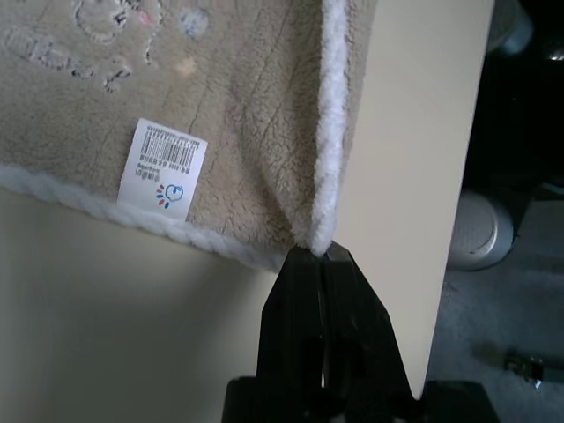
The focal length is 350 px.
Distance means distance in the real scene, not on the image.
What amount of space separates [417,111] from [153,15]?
13.4cm

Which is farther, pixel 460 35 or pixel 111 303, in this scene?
pixel 460 35

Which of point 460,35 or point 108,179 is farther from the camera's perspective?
point 460,35

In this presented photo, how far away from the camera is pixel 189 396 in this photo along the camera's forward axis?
0.14 metres

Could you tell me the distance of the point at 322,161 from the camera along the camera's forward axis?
11.2cm

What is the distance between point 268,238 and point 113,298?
0.06 m

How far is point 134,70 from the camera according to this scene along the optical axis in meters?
0.12

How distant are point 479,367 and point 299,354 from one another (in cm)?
140.4

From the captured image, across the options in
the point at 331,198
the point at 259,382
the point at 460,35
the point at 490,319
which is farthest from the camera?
the point at 490,319

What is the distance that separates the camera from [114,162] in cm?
11.3

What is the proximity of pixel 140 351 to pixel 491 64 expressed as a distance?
480 millimetres

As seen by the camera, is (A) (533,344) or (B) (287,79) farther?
(A) (533,344)

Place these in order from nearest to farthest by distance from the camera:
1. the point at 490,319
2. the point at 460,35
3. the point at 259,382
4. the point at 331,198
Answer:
the point at 259,382 → the point at 331,198 → the point at 460,35 → the point at 490,319

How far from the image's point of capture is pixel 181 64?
122 millimetres

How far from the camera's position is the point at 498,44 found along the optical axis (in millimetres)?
387

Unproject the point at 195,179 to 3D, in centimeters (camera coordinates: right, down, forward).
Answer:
(-3.1, -1.3, 12.2)

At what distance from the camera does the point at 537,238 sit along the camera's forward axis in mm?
1294

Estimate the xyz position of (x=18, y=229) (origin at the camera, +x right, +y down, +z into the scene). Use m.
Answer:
(-0.091, 0.005, 0.119)

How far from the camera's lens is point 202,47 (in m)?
0.12

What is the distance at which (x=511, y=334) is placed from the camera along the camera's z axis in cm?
124.4

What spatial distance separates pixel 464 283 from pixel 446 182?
3.741ft

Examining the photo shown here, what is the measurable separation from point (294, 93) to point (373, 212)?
7.6cm

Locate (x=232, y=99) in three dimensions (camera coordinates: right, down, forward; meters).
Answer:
(-0.018, -0.042, 0.126)
